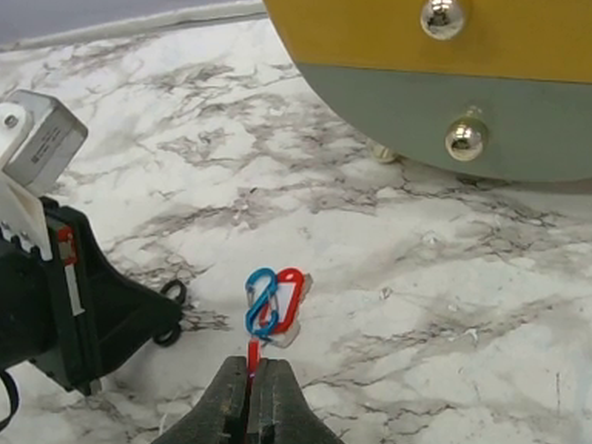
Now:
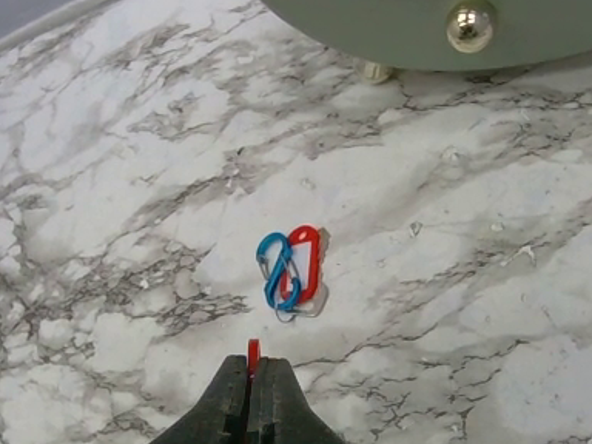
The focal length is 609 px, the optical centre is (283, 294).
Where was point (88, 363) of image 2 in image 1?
hidden
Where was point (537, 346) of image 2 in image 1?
[462, 413]
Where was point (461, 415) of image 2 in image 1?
out of view
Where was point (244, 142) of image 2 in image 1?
[258, 183]
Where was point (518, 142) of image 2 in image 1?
[487, 241]
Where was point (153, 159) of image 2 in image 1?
[174, 178]
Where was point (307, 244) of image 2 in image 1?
[292, 284]
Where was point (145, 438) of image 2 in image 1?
[110, 420]
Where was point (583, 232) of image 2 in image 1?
[520, 328]
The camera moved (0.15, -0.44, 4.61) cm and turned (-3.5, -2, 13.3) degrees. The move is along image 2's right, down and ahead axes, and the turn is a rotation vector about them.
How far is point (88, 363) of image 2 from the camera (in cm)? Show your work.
Match in image 1: hidden, so can't triangulate
Estimated depth ≈ 40.0 cm
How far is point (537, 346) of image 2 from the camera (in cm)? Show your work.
Match in image 1: (462, 413)
Lens distortion: small
Without the rotation = (462, 413) rotated by (3.5, 2, -13.3) degrees = (502, 329)
Disparity in x = 502 - 537 = -35 px
Pixels from centre = 502 - 283 = 219 px
Depth = (focal length × move right - pixels from centre × move ahead) / disparity = (609 × 0.15 - 219 × 4.61) / (-35) = (91.35 - 1009.59) / (-35) = -918.24 / (-35) = 26.2 cm
